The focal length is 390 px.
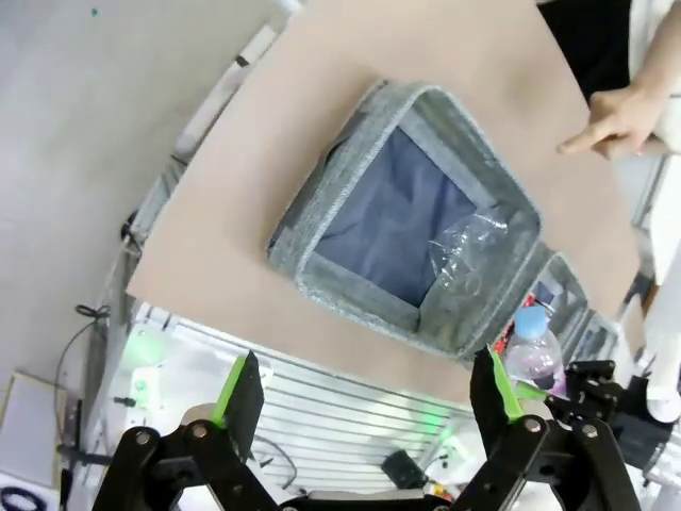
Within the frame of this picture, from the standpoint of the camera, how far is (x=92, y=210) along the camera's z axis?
0.973 m

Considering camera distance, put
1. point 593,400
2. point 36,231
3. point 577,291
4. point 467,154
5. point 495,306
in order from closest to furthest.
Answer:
point 593,400 → point 467,154 → point 495,306 → point 577,291 → point 36,231

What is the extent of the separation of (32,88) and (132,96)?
0.326 m

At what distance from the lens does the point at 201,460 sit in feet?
0.280

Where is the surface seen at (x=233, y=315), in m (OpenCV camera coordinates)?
(-0.117, 0.057, 0.395)

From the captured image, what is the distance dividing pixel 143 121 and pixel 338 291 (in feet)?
2.944

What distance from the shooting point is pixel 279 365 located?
0.630 metres

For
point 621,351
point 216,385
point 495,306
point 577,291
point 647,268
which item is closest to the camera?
point 495,306

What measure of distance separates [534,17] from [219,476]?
0.625 metres

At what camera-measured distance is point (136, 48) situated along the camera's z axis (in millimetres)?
871

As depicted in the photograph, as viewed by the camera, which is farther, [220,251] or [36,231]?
[36,231]

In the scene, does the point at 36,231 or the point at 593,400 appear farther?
the point at 36,231

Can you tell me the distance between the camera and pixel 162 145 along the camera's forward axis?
101.2 cm

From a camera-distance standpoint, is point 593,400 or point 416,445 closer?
point 593,400

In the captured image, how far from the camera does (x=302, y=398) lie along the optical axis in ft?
2.232

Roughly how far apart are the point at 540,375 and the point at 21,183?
1288 millimetres

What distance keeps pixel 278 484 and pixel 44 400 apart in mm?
893

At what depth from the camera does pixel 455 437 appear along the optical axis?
970 millimetres

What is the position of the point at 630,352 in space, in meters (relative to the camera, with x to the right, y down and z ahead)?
(1.916, 0.610, 2.019)

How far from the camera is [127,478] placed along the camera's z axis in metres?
0.074

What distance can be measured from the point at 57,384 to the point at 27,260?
0.470 metres

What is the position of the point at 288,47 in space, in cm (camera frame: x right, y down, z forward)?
(-5.1, -19.9, 31.9)

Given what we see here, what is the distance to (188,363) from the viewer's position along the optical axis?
52.0 centimetres
